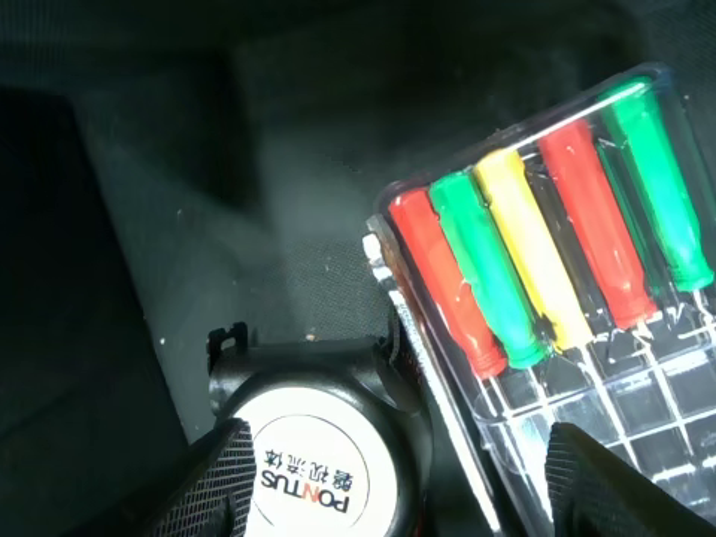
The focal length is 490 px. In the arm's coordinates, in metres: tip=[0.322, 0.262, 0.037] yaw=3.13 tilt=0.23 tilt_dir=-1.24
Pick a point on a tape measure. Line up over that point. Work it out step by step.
Tape measure: at (302, 463)
Spot straight below the gripper: (404, 412)
Offset right in the picture ~ -0.022 m
Offset up in the picture ~ -0.011 m
Picture right, in the arm's axes = (cos(yaw), sin(yaw)) = (cos(3.13), sin(3.13)) = (-1.000, 0.012)
Picture up, in the arm's axes = (-sin(yaw), cos(yaw)) = (-0.012, -1.000)
Move = offset right * picture right + offset up * picture up = -0.022 * (-1.000, 0.012) + (-0.011) * (-0.012, -1.000) = (0.022, 0.011) m
Target = tip + move = (0.322, 0.262) + (0.022, 0.011) = (0.344, 0.273) m
Length of the move = sqrt(0.022**2 + 0.011**2) = 0.025 m
Lined up to begin with (within 0.02 m)? 0.025 >= 0.02, so no
